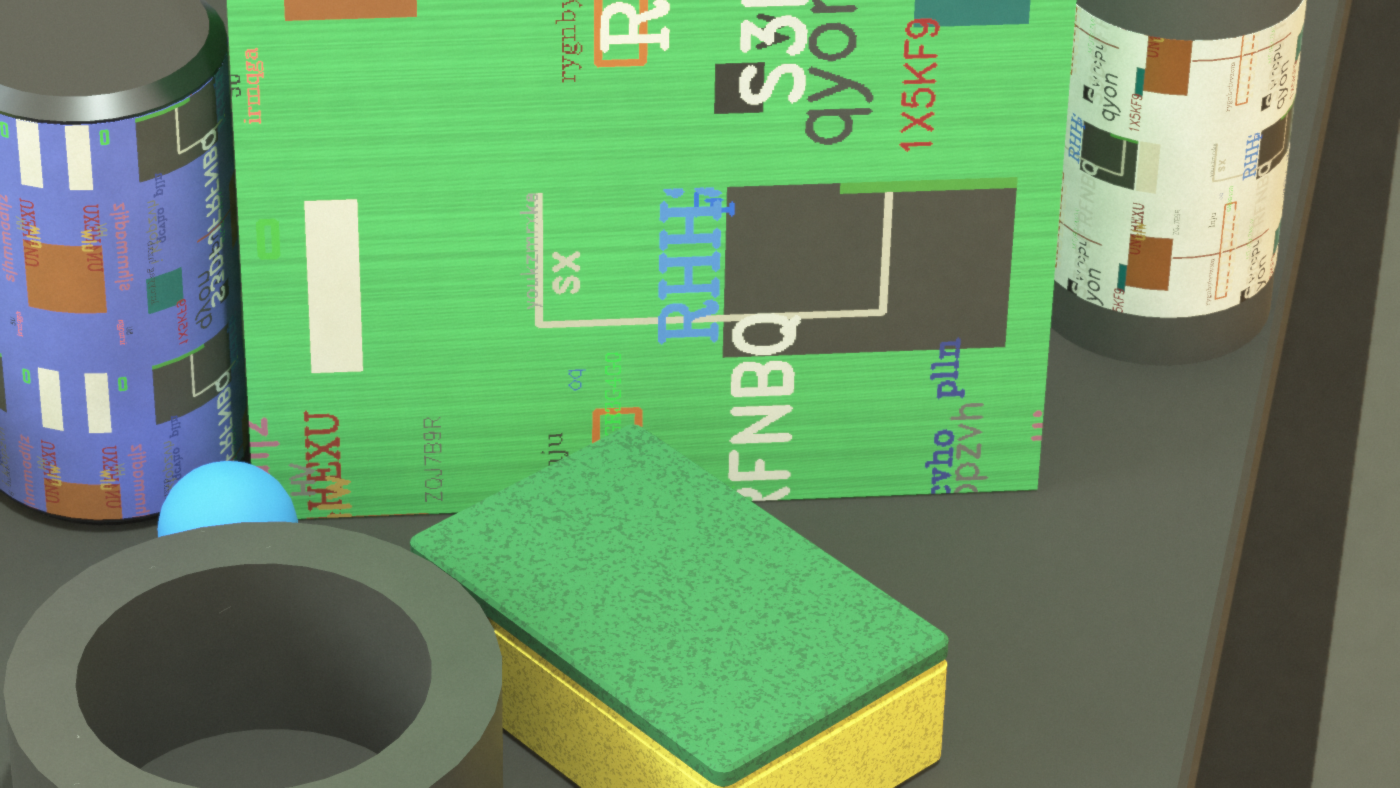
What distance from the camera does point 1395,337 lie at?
265.6 cm

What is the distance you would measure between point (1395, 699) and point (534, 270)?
1.43 m

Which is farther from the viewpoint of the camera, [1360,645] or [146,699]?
[1360,645]

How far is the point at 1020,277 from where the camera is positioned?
3.407ft

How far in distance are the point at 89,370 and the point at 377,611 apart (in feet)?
0.35

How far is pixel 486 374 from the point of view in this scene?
1.04m

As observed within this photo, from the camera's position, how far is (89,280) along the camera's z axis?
1.01 m

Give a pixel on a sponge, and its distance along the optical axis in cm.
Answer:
[688,632], 97.3 cm

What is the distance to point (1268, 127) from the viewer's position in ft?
3.57

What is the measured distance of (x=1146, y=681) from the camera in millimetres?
1019

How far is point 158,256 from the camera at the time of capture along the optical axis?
1.01 metres

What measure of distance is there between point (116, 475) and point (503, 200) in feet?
0.39

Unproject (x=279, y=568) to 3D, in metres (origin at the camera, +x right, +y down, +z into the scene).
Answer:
(-0.093, 0.039, 0.972)

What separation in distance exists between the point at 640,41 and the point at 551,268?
0.211ft

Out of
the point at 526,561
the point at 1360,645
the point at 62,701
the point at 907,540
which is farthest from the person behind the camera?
the point at 1360,645

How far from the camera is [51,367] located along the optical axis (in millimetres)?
1028

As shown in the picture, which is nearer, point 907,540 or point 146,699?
point 146,699

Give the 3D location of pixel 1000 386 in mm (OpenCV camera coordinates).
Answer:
(72, -2, 1057)
